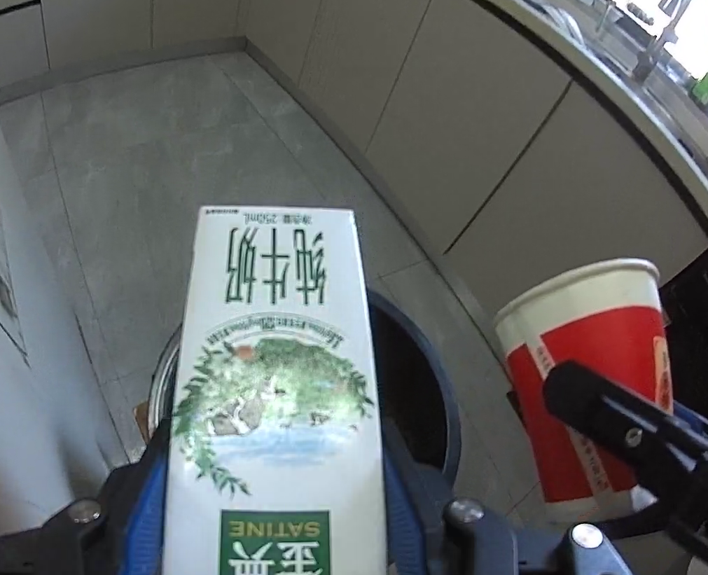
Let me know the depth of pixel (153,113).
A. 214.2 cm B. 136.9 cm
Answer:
B. 136.9 cm
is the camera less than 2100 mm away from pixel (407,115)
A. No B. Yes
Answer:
B. Yes
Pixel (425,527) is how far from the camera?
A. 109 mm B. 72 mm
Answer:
B. 72 mm
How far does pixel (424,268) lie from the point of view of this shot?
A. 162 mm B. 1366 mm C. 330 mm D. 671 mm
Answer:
B. 1366 mm
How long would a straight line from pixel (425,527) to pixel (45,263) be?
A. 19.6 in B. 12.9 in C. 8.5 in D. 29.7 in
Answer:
D. 29.7 in
